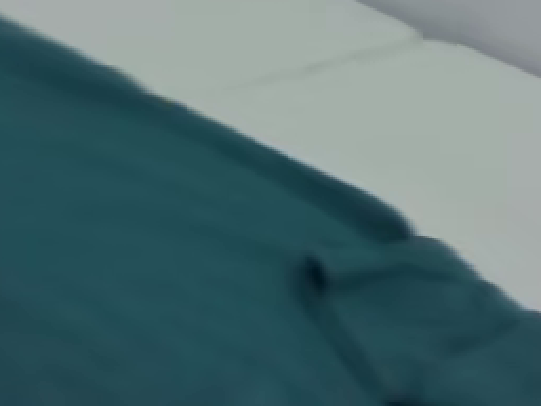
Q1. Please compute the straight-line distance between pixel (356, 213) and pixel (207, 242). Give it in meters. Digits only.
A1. 0.084

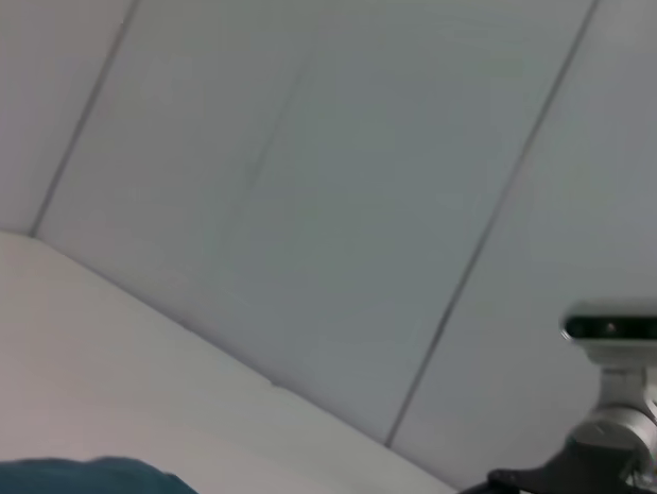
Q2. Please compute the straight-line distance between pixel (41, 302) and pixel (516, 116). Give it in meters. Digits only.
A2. 0.689

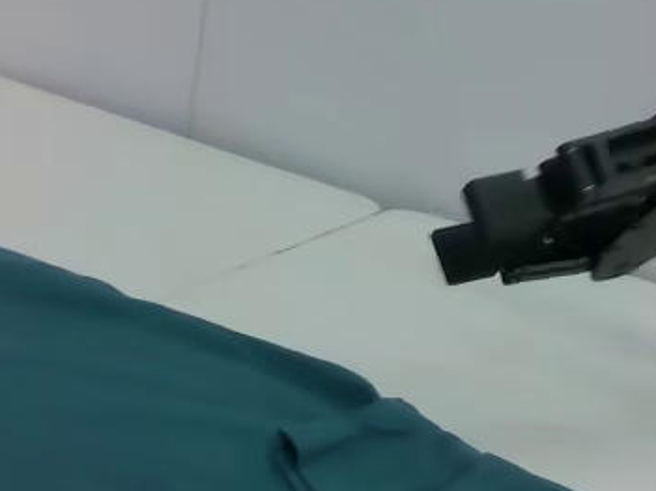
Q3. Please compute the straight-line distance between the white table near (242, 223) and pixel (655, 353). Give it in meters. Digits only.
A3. 0.282

